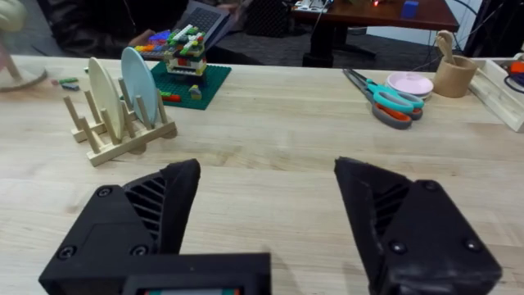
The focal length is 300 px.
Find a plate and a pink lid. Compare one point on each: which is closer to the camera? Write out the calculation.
Plate: pixel (104, 93), depth ≈ 39.6 cm
Pink lid: pixel (406, 82), depth ≈ 56.3 cm
Compare the depths: 39.6 < 56.3
Closer: plate
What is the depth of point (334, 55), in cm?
267.9
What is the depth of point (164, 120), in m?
0.45
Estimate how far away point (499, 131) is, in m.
0.47
